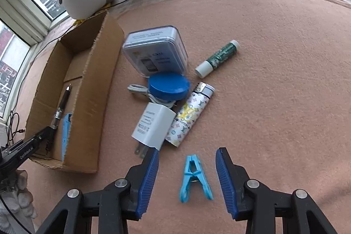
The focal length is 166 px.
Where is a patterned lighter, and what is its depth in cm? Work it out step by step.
Position in the image: (190, 114)
Edge pixels: (169, 142), (208, 84)
Size in the image = √((208 − 169)² + (142 − 84)²) = 70 px
Physical size ≈ 8.1 cm
Distance from the camera = focal length × physical size ÷ size in the image = 166 × 8.1 ÷ 70 = 19.2 cm
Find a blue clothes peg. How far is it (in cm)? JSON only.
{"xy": [193, 179], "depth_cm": 16.3}
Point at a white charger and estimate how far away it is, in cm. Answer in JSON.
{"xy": [153, 126], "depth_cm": 17.2}
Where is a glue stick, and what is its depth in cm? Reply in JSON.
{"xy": [217, 58], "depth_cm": 20.3}
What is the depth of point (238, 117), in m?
0.184
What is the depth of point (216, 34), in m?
0.237
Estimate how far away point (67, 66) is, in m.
0.302
